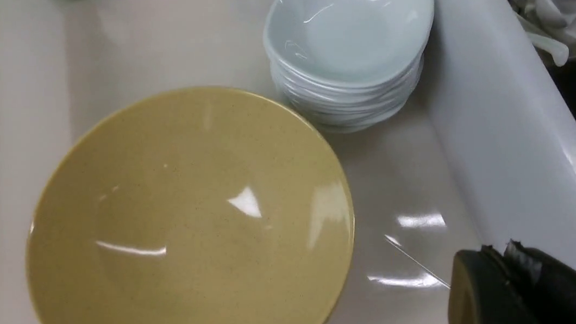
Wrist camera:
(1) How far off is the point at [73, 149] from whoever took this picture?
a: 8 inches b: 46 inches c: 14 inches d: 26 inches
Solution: c
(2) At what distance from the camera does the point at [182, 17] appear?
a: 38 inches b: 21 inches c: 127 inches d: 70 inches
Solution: b
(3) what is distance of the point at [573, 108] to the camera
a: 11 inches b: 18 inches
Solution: b
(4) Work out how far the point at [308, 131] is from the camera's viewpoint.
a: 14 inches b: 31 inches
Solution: a
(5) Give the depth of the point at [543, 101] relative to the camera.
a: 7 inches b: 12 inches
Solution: b
